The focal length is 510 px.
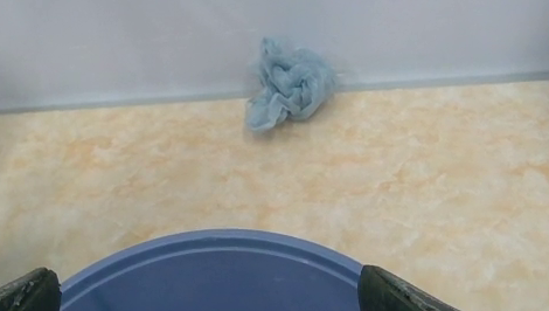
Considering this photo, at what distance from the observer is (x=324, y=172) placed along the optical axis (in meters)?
0.652

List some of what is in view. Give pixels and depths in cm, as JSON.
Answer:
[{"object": "trash bags", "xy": [290, 84], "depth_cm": 66.9}, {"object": "trash bin", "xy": [210, 237], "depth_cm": 26.7}]

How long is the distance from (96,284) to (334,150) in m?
0.459

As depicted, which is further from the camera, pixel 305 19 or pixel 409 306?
pixel 305 19

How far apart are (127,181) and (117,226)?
0.077m

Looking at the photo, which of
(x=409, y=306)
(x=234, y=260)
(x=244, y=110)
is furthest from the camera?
(x=244, y=110)

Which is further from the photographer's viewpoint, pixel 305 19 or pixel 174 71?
pixel 174 71

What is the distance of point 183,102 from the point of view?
79.5 centimetres

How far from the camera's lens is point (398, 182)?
2.056 ft

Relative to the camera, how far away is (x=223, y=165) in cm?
68.3

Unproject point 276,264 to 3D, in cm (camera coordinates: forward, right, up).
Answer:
(26.8, 0.0, -5.9)

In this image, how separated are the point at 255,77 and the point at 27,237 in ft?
1.319

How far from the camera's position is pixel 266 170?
66.6 centimetres

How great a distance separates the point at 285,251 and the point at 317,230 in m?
0.331

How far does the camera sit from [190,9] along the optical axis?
2.343ft

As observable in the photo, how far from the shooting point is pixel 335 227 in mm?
591

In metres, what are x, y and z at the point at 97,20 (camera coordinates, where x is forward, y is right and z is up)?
(0.734, -0.259, 0.196)

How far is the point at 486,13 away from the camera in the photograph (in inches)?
27.33
